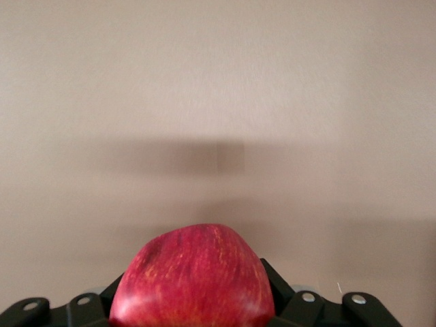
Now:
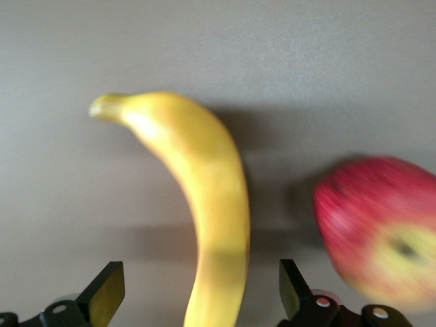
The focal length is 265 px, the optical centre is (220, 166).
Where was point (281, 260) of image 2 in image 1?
on the gripper
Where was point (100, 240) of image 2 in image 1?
out of view
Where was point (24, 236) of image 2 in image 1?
out of view
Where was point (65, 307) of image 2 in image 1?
on the gripper
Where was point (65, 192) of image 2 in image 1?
out of view
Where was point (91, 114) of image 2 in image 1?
out of view
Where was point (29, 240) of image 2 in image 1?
out of view
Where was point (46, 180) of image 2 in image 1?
out of view
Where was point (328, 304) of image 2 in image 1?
on the gripper
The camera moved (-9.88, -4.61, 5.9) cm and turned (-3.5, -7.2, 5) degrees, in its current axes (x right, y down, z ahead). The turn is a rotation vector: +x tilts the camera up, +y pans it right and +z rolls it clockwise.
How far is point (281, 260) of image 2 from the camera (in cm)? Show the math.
Same point in image 1: it moves with the camera, so can't triangulate
Depth by eye ~ 14.5 cm
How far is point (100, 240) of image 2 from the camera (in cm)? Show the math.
Same point in image 1: out of view, so can't triangulate
Depth by eye ~ 19.2 cm
